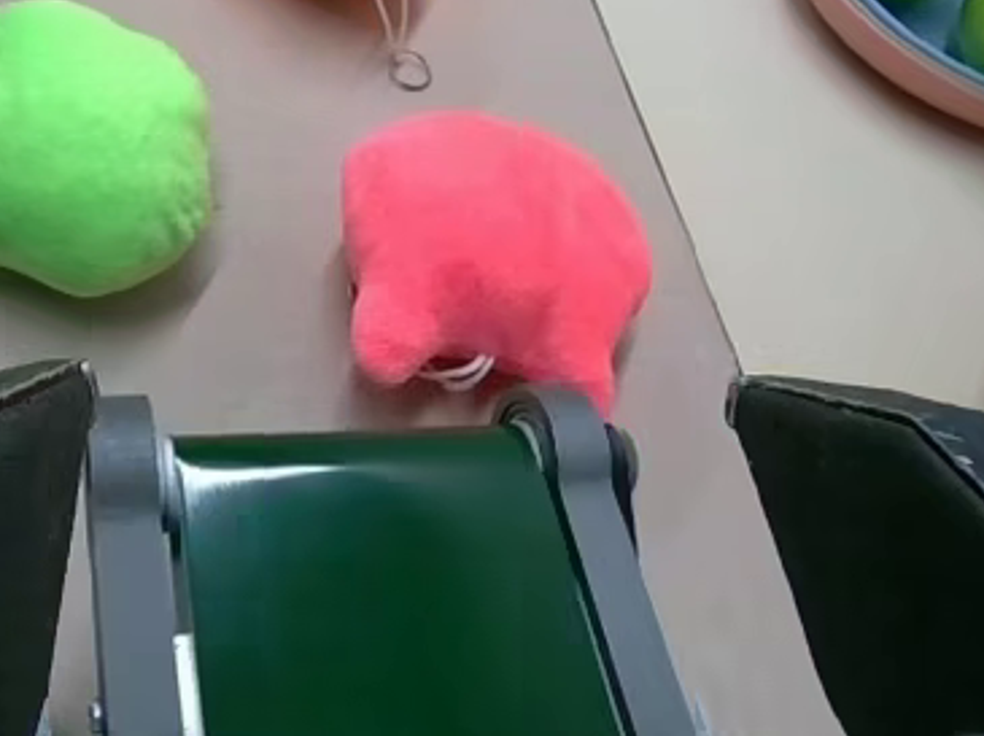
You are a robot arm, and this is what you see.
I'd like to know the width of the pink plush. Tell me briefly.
Roughly 8.8 centimeters.
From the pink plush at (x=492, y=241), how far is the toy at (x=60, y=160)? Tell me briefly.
I get 11.4 centimeters.
